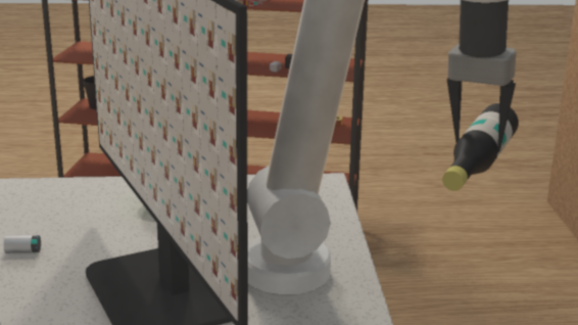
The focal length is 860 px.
What's the camera depth reading for the battery at [21, 244] (m)? Just the number.
=> 1.29
For the bottle at [479, 146] and the monitor at [171, 140], which is farther from the camera?
=> bottle
Point [451, 180] — depth (m)? Just the number.
=> 1.16
What's the depth of point [245, 312] in this frame (m)? Just the number.
=> 0.92
What depth does the camera see point [252, 247] at (m)? Just the number.
=> 1.26
